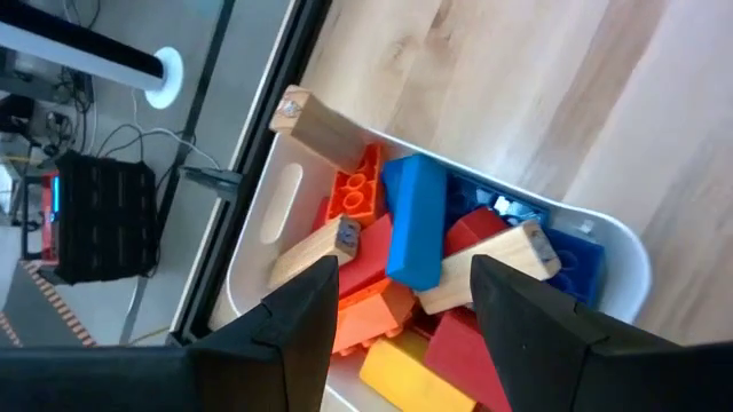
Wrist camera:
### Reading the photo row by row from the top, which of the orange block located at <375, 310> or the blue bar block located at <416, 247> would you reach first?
the blue bar block

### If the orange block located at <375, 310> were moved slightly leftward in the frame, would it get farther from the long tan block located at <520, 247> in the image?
yes

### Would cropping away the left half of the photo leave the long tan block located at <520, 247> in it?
yes

